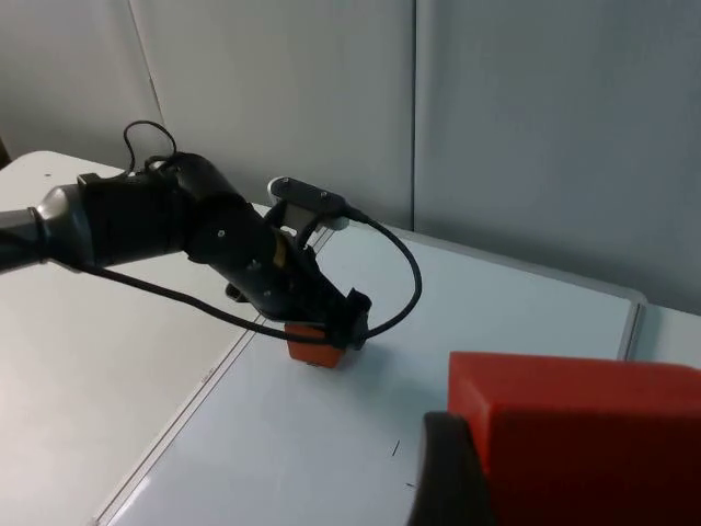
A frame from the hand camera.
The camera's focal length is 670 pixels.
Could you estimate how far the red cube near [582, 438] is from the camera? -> 10 cm
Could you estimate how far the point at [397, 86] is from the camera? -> 75 cm
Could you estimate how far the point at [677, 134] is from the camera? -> 64 cm
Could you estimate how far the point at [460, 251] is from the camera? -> 82 cm
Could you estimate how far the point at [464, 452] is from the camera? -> 10 cm
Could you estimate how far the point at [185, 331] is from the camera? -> 76 cm
